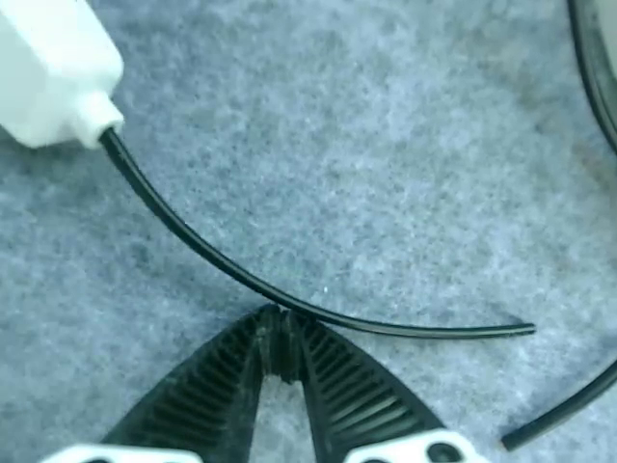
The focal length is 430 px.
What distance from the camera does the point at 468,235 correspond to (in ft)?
0.414

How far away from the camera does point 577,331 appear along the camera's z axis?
0.426ft

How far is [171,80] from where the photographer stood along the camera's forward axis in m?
0.118

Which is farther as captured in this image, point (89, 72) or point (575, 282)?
point (575, 282)

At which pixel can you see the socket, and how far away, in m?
(54, 71), 0.093 m

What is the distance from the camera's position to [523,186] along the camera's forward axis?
0.126 meters

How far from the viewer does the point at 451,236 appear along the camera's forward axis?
0.126m

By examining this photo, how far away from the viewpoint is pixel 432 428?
79 millimetres

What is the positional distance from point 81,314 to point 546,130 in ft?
0.460

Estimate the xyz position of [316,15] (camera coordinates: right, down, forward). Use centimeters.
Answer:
(0.0, -5.9, 11.9)

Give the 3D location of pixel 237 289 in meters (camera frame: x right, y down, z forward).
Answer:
(-0.023, 0.016, 0.122)

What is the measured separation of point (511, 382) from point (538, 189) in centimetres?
5.7

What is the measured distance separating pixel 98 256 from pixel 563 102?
0.449 feet

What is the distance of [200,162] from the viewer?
0.394ft

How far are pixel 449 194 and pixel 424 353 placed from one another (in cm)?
4.7

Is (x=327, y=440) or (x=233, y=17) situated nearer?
(x=327, y=440)

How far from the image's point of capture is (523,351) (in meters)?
0.129

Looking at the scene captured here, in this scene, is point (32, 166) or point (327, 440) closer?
point (327, 440)
